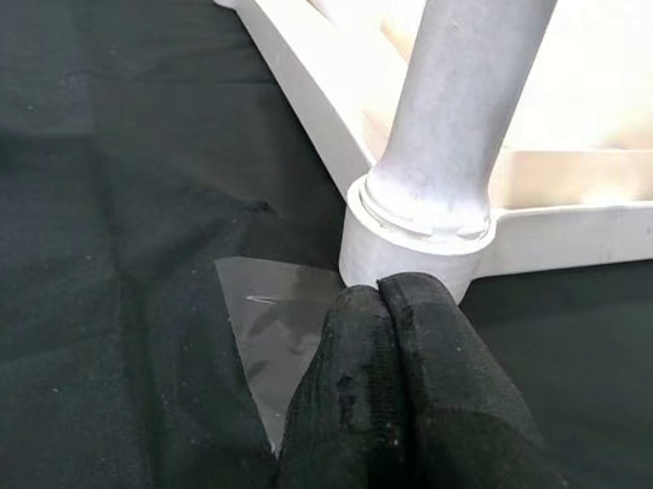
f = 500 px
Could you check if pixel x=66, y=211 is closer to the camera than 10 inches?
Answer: Yes.
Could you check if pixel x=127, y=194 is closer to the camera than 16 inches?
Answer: Yes.
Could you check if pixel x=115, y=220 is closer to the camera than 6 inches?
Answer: No.
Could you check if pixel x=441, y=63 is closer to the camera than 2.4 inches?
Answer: No.
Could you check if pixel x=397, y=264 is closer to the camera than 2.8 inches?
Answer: No.
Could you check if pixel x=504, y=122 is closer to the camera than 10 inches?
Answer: Yes.
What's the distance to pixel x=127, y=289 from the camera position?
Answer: Its depth is about 6.7 inches.
